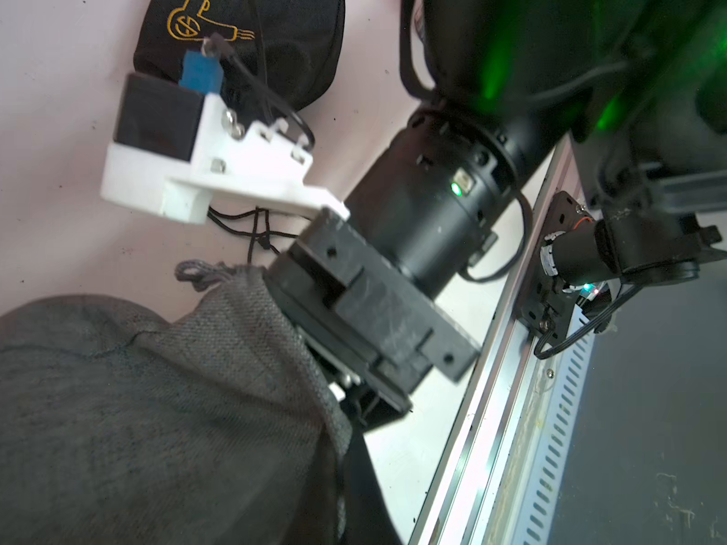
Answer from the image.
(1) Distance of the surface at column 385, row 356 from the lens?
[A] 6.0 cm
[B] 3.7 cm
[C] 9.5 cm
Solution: C
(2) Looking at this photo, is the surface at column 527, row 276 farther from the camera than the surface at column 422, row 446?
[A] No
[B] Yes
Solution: B
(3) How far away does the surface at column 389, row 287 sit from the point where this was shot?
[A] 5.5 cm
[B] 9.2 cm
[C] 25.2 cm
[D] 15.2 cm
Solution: B
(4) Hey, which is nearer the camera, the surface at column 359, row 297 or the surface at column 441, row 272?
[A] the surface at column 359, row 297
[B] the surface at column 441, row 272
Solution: A
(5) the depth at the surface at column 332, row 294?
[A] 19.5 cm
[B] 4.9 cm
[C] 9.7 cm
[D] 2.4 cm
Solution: C
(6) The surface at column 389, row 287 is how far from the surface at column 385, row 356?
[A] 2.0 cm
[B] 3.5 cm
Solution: A
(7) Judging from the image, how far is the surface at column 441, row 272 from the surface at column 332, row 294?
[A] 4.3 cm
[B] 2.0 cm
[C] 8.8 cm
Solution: A
